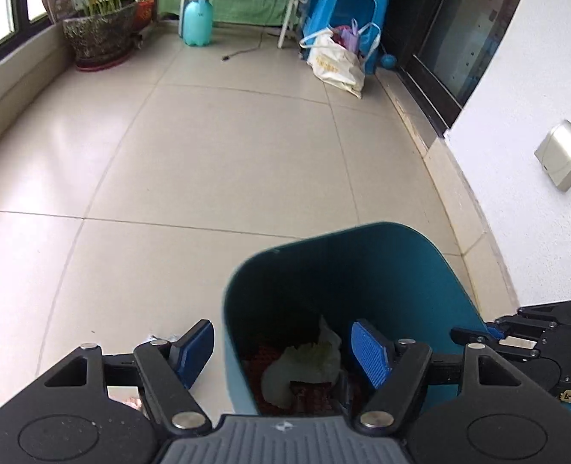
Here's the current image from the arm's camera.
What's the z-distance of the tiled floor at (201, 156) from the camera in centimetres? Answer: 72.9cm.
What distance separates the spot at (221, 280) from the camera in centimetres? Answer: 54.5cm.
How far off is the spot at (404, 405) from whoever took this picture in centimetres? Answer: 6.1cm.
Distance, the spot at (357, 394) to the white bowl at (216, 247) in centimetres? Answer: White bowl not visible.
